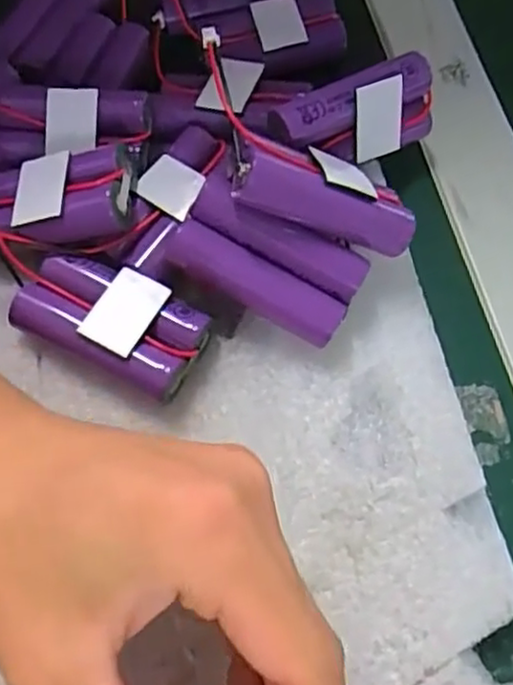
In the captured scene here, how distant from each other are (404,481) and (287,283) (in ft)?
0.260

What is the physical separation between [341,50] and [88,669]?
28.1 centimetres

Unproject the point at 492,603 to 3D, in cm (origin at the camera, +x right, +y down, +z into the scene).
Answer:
(7.3, 8.1, 21.8)

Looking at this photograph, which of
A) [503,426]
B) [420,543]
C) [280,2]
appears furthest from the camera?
[280,2]

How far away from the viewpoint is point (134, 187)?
0.262 metres

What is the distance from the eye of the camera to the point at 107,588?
0.154 m

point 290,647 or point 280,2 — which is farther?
point 280,2

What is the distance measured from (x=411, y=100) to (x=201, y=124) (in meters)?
0.085

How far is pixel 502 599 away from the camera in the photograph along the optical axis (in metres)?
0.219

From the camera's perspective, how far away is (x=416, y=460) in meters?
0.238

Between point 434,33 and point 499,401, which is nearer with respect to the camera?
point 499,401

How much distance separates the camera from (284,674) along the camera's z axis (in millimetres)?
148

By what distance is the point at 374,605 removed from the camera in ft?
0.715

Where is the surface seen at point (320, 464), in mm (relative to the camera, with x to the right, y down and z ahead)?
(22, 42, 238)

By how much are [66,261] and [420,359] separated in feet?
0.442

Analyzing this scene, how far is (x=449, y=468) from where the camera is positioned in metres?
0.237

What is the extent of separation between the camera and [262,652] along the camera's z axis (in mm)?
149

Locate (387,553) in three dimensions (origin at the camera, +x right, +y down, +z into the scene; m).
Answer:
(0.042, 0.068, 0.224)

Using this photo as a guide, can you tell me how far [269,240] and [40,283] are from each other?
8.5cm

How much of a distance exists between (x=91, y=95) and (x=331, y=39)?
0.118 metres

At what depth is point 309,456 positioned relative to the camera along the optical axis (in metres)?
0.240

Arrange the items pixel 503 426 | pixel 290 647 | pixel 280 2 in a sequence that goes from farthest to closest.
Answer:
pixel 280 2 → pixel 503 426 → pixel 290 647

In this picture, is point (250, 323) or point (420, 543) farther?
point (250, 323)
